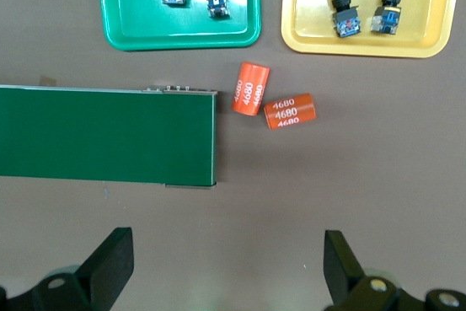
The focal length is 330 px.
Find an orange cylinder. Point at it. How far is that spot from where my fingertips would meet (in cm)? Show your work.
Where the fingertips would meet: pixel (231, 238), depth ≈ 16.4 cm
Orange cylinder: pixel (289, 111), depth ≈ 53.4 cm
Forward = object depth − fingertip depth = 53.4 − 16.4 = 37.0 cm
Right of the fingertips ≈ 7.0 cm
Down from the fingertips ≈ -7.2 cm
Distance = √(forward² + right² + down²) = √(37.0² + 7.0² + (-7.2)²) = 38.3 cm
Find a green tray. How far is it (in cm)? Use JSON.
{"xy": [139, 23], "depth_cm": 54.3}
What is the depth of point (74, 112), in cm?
50.8
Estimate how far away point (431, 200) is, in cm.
60.1
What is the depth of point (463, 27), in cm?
52.7
